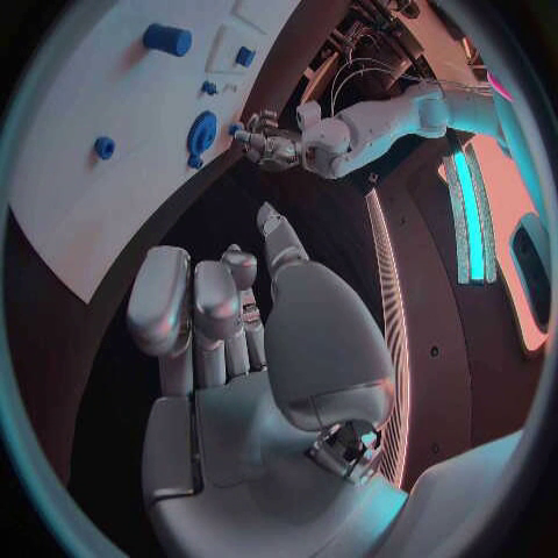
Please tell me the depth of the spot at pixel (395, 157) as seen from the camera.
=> Maybe 1.83 m.
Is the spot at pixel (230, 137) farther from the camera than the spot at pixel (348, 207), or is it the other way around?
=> The spot at pixel (348, 207), it's more distant.
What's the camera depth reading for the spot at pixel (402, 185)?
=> 1.69 m or so.
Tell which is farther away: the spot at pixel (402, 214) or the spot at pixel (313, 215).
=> The more distant is the spot at pixel (402, 214).
